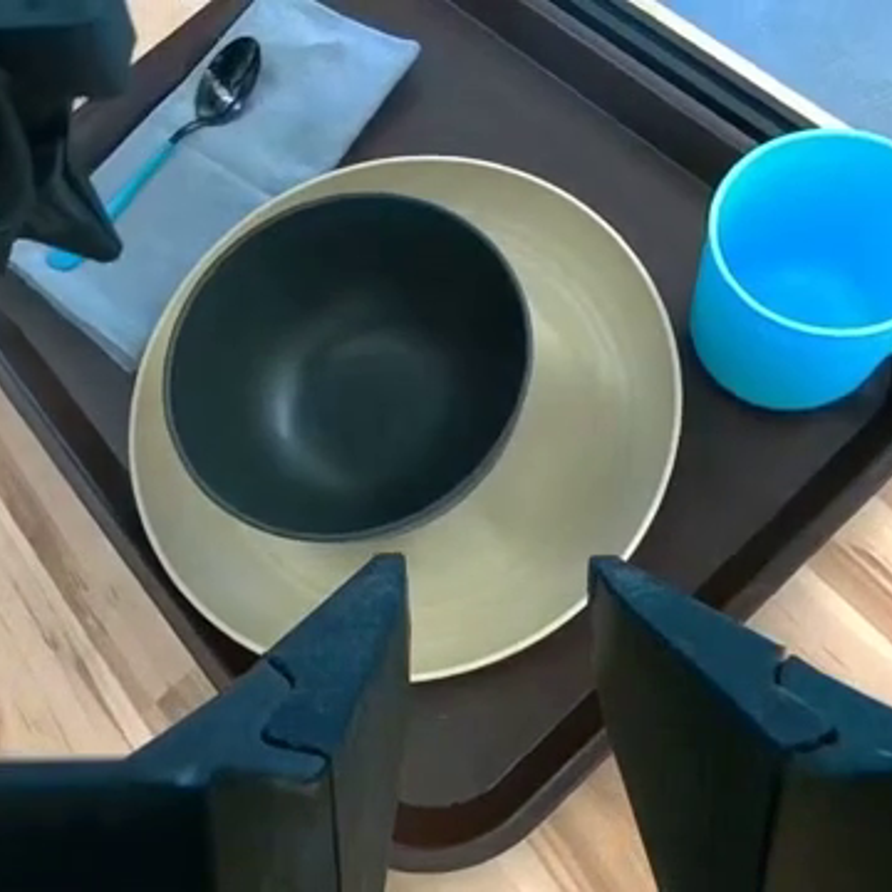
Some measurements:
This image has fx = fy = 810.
<question>To get the blue cup closer to the gripper, should someone slide it left or right in the camera image?</question>
<answer>Left</answer>
<question>If this photo were flipped top to bottom, which half would the part of the beige plate at (x=618, y=372) appear in, left or right?</question>
<answer>Right</answer>
